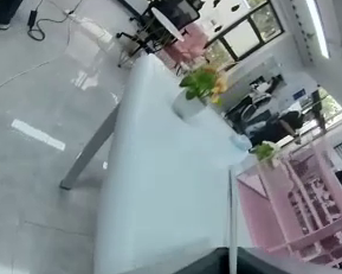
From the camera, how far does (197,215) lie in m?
0.30

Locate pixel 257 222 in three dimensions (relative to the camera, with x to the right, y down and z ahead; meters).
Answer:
(0.208, 0.215, 0.374)

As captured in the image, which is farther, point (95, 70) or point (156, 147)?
point (95, 70)

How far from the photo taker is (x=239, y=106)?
13.642 feet

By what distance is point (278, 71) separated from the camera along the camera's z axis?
4.09 metres

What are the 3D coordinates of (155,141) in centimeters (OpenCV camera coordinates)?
(-2.9, 0.9, 34.7)

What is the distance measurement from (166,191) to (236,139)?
1.648 ft

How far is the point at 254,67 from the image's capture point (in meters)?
4.12

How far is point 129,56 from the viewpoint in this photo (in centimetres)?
245.7

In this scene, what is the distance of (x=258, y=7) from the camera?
374.1 centimetres

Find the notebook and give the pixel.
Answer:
(232, 222)

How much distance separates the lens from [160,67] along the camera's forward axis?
1.930ft

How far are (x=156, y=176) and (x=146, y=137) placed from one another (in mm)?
79

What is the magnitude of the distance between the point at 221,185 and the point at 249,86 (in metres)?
4.67

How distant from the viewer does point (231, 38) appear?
4.37 meters

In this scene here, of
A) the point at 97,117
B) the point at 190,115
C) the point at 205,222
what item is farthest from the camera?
the point at 97,117

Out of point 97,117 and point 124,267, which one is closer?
point 124,267

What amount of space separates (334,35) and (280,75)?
2.02 m
